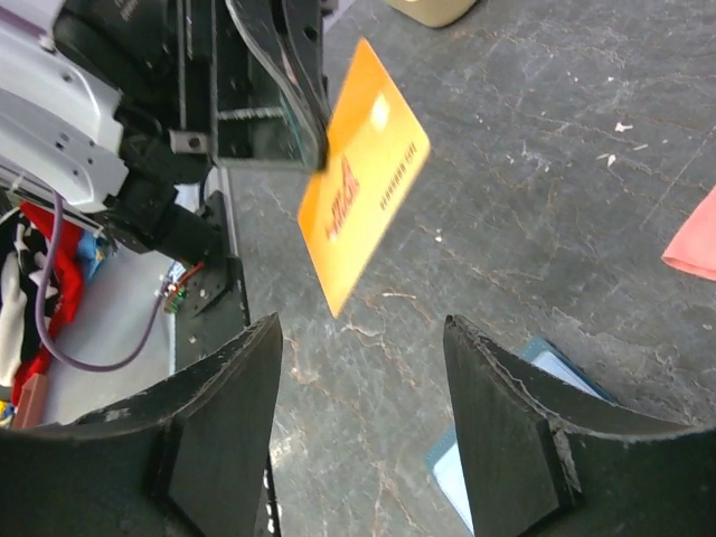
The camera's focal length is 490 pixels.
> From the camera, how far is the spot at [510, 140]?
36.7cm
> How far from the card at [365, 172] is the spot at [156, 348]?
52.4cm
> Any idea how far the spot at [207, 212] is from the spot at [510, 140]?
42.1cm
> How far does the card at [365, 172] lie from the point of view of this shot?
15.8cm
